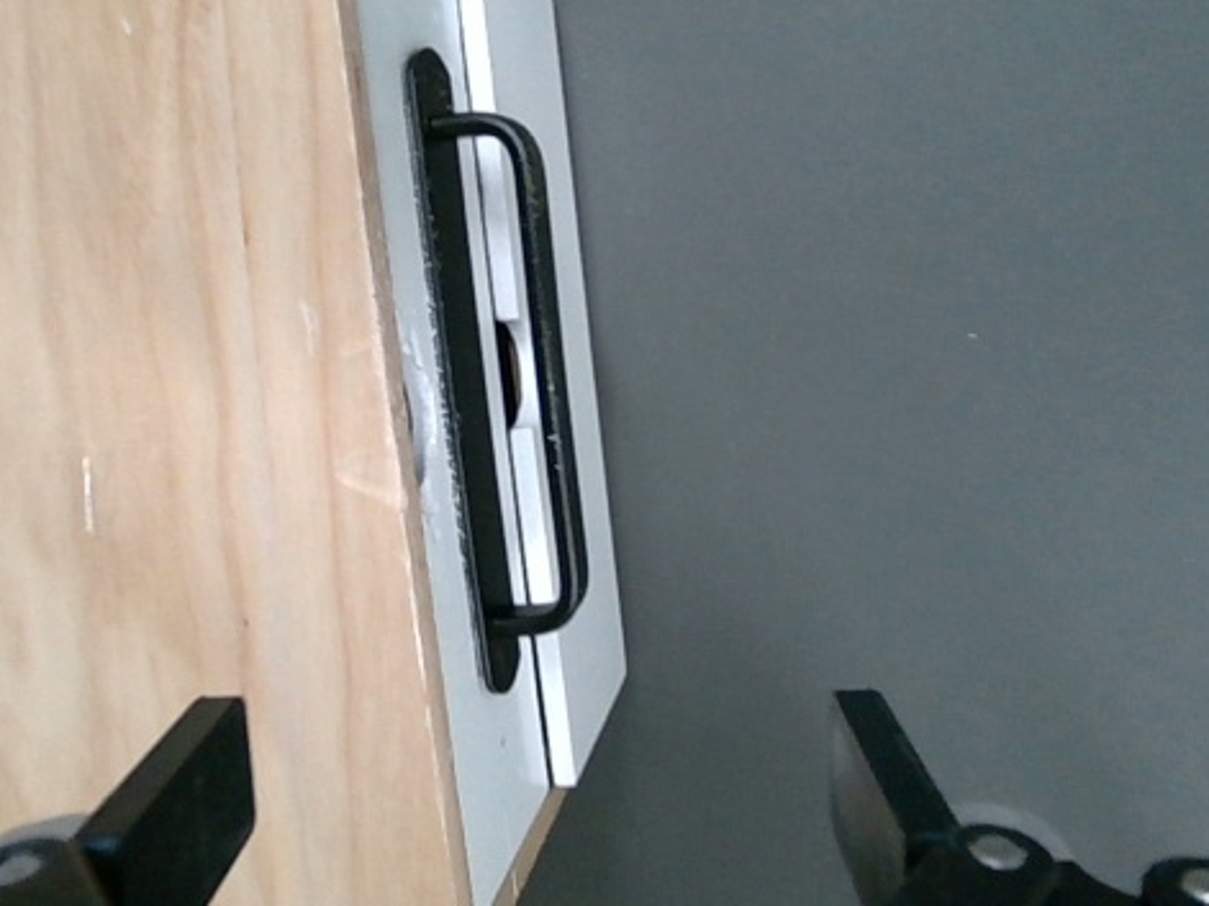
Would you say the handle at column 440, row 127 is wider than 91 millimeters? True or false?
false

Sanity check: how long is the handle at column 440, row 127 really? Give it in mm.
164 millimeters

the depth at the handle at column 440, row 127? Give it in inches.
12 inches

